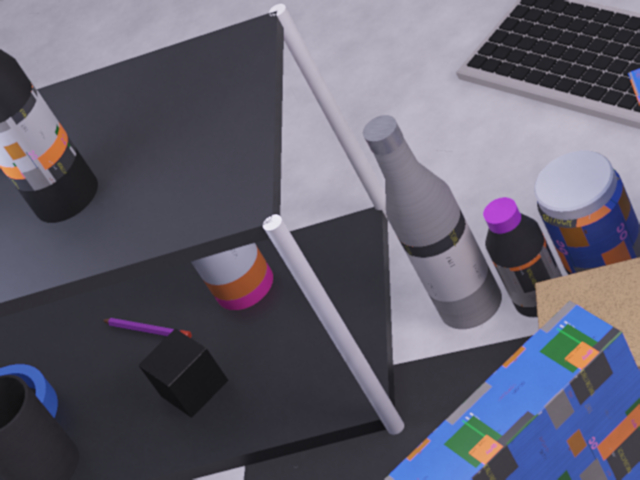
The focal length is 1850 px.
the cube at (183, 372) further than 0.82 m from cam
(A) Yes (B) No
(A)

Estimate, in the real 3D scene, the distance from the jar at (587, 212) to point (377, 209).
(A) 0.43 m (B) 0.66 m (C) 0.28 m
(C)

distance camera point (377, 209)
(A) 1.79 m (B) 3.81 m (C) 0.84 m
(A)

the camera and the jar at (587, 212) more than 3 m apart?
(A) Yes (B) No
(B)

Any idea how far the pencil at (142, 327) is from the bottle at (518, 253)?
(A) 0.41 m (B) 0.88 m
(A)

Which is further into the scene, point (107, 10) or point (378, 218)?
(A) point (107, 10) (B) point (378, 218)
(A)

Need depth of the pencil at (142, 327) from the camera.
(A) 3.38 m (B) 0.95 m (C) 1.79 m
(C)

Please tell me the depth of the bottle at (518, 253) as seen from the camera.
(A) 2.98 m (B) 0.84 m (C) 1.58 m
(C)

